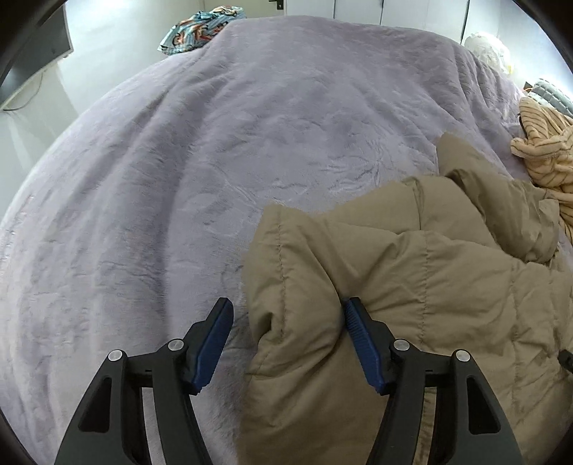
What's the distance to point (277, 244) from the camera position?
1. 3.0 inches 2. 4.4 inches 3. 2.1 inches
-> 2
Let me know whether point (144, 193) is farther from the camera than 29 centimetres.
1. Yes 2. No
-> 2
